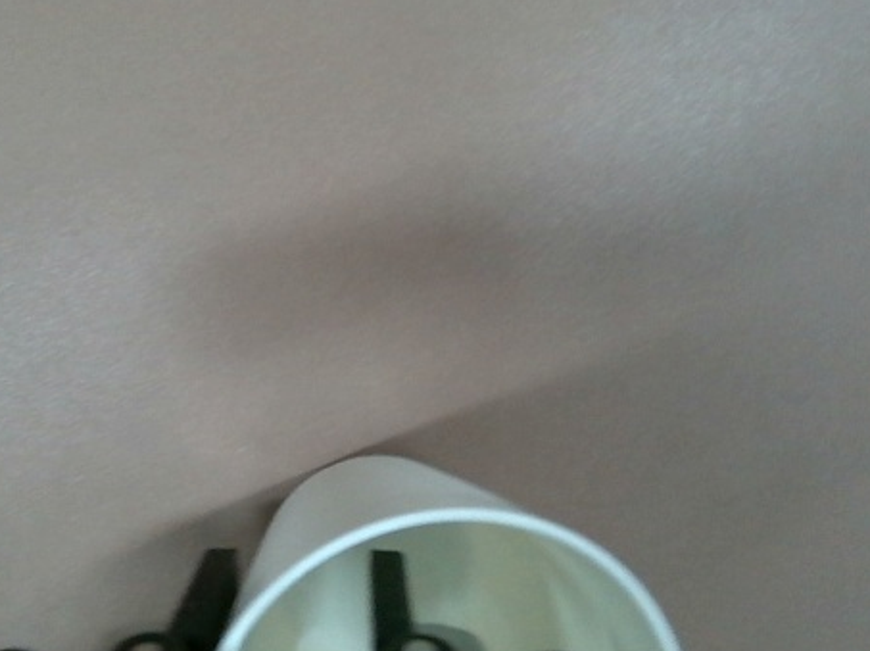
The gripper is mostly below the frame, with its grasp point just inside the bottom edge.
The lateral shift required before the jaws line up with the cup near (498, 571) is 4.6 centimetres to the right.
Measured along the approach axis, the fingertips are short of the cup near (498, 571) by 1.5 centimetres.
